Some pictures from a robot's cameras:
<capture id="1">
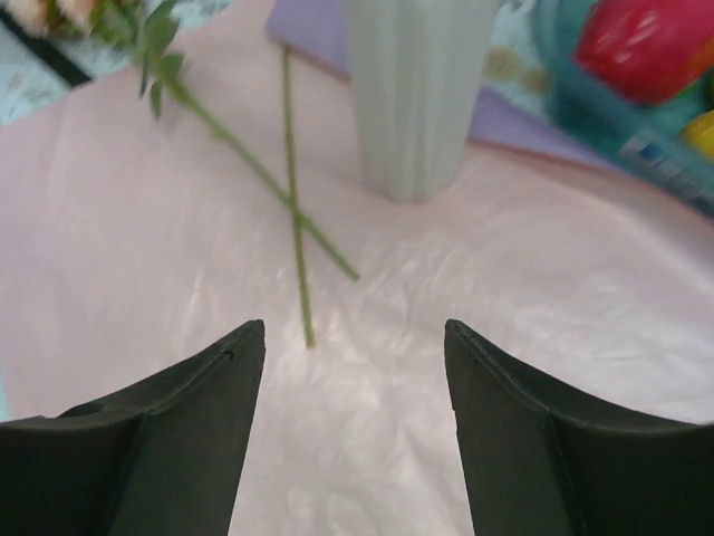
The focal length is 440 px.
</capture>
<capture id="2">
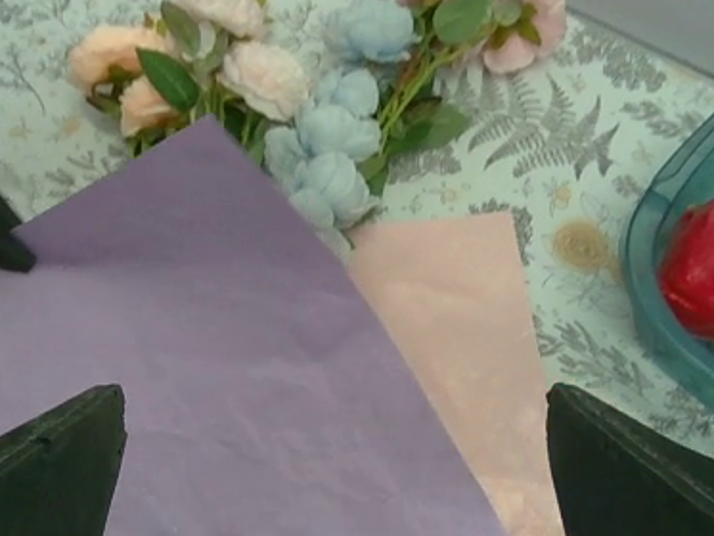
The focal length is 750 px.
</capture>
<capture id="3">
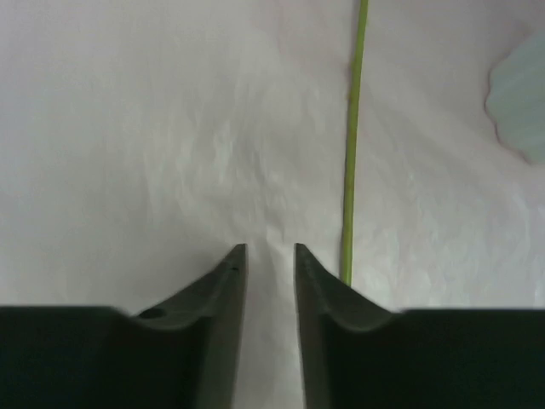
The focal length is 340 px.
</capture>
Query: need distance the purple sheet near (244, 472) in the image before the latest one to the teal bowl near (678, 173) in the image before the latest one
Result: 31.1 cm.
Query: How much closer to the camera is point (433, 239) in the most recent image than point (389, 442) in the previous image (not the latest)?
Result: 20.8 cm.
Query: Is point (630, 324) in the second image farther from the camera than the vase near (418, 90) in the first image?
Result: Yes.
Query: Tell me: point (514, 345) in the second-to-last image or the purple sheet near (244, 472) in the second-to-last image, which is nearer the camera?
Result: The purple sheet near (244, 472) in the second-to-last image.
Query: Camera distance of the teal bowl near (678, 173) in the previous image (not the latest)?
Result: 46.1 cm.
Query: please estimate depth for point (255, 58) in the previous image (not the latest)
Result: 51.8 cm.
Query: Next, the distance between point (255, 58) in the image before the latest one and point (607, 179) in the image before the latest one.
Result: 26.5 cm.
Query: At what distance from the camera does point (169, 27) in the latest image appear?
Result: 18.3 cm.
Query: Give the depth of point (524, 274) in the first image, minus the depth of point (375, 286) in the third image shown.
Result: 15.4 cm.
